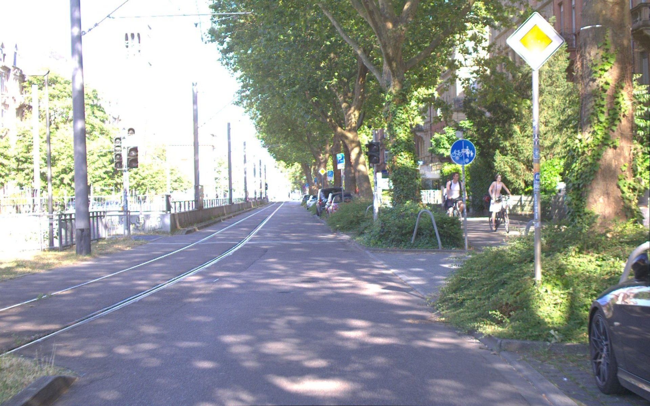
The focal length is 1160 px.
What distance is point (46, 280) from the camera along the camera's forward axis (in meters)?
21.7

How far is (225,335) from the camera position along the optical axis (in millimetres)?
12768

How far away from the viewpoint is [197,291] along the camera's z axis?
61.1 ft

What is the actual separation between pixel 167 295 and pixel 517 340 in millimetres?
8475

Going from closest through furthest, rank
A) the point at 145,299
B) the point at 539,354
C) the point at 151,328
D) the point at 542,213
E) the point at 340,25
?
the point at 539,354
the point at 151,328
the point at 145,299
the point at 340,25
the point at 542,213

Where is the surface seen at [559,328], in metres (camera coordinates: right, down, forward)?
(2.18, 1.18, 10.68)

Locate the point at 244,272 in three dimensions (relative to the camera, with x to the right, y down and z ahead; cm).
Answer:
(-160, 150, 2361)

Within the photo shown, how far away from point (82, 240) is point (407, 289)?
46.7ft

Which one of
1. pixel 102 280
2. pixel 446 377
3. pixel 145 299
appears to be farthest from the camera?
pixel 102 280

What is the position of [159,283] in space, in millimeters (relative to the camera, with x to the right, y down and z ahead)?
(-2847, 1474, 20290)

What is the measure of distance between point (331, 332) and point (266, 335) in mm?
741

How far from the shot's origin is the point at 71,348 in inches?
462

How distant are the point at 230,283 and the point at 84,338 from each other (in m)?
8.05

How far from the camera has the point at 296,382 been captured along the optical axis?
951 cm

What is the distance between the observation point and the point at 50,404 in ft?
26.2

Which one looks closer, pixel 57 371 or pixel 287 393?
pixel 287 393

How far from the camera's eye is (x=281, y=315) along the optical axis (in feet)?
49.1

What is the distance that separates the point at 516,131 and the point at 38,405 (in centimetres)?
4193

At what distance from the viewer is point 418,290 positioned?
18.7m

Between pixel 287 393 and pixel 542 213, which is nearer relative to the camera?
pixel 287 393

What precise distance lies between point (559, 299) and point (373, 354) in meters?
1.85

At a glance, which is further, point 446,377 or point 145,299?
point 145,299

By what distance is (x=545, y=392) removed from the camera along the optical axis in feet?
29.1
